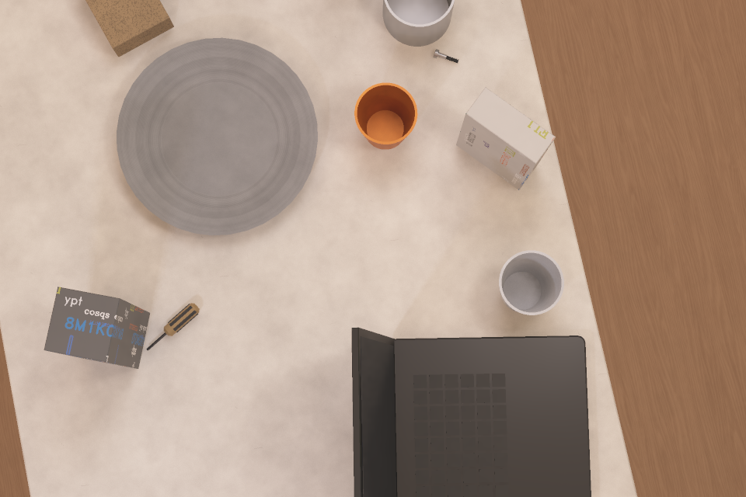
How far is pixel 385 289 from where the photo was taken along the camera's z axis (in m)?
1.64

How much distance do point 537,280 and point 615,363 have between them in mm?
971

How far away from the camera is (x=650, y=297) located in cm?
257.2

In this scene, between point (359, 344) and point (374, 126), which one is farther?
point (374, 126)

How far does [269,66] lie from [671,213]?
46.59 inches

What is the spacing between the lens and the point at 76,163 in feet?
5.45

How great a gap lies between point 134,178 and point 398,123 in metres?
0.33

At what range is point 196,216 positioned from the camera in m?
1.64

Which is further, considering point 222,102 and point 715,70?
point 715,70

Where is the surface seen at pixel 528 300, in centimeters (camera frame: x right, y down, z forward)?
(19.1, 6.3, 163.5)

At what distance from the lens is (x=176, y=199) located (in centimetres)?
164.4

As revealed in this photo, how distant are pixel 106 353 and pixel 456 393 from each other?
1.415 ft

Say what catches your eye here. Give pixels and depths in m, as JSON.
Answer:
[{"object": "box", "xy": [503, 138], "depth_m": 1.487}]

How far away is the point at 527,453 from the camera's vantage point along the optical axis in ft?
5.26

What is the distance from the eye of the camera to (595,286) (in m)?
2.57

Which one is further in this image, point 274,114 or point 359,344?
point 274,114

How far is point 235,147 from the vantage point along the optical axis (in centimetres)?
165.9

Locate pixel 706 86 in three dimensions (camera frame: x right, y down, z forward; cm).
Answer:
(65.6, -31.8, 262.5)
